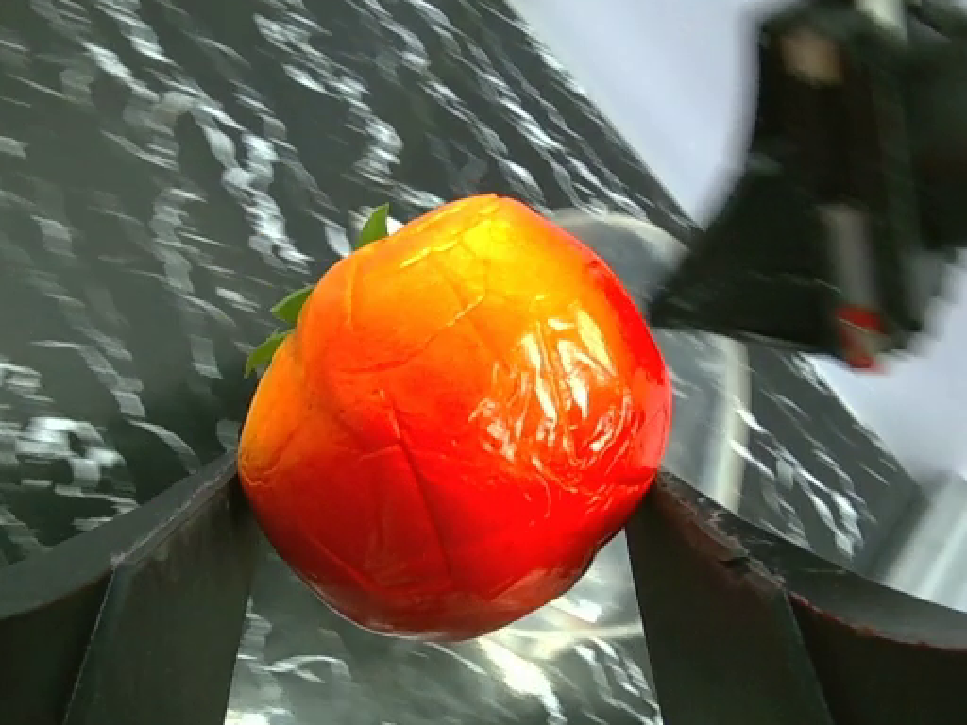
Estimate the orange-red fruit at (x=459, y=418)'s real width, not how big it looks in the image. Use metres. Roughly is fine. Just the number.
0.06
